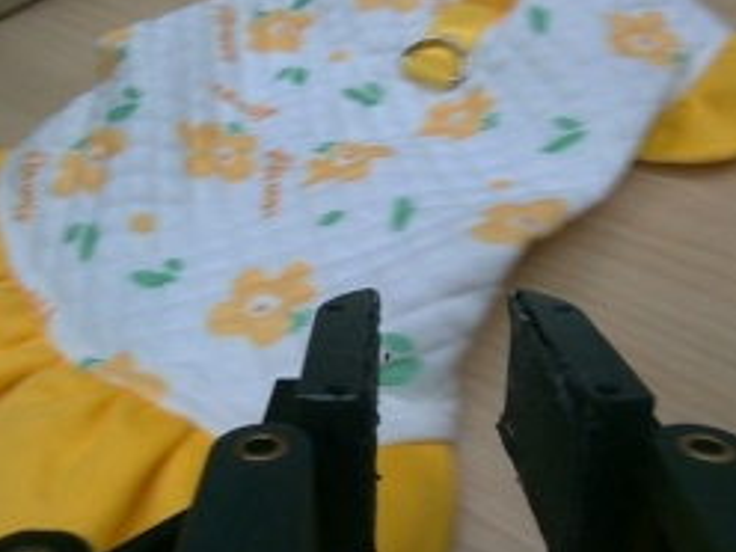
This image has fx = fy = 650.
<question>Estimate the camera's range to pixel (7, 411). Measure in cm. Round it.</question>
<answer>Roughly 16 cm</answer>
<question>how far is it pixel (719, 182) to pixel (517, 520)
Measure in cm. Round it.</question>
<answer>Roughly 13 cm</answer>
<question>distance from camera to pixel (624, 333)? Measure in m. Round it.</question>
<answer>Roughly 0.17 m</answer>
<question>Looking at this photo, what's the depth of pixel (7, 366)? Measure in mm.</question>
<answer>Roughly 173 mm</answer>
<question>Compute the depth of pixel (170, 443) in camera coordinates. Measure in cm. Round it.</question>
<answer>Roughly 15 cm</answer>
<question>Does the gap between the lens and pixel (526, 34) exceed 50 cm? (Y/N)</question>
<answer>N</answer>
